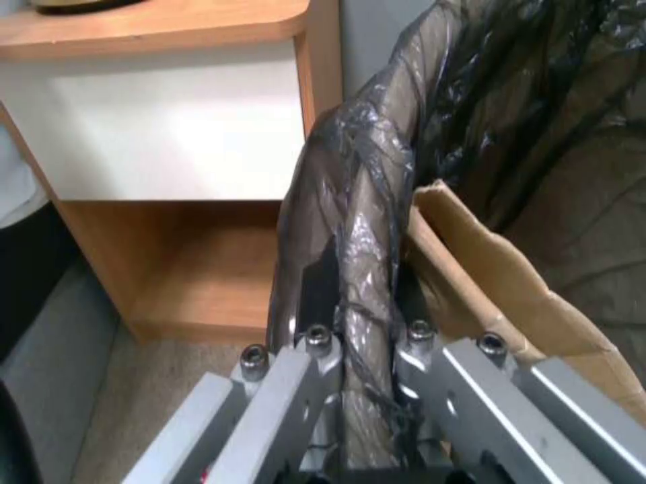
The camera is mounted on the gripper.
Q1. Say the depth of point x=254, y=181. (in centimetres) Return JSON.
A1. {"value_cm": 40.0}

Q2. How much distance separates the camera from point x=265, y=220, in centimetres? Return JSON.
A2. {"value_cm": 73.3}

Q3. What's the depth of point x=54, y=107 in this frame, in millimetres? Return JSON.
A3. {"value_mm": 385}

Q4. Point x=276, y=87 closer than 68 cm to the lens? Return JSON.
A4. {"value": true}

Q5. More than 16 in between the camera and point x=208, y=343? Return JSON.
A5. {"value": true}

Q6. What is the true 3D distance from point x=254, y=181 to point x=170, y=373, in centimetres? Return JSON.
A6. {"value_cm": 37.8}

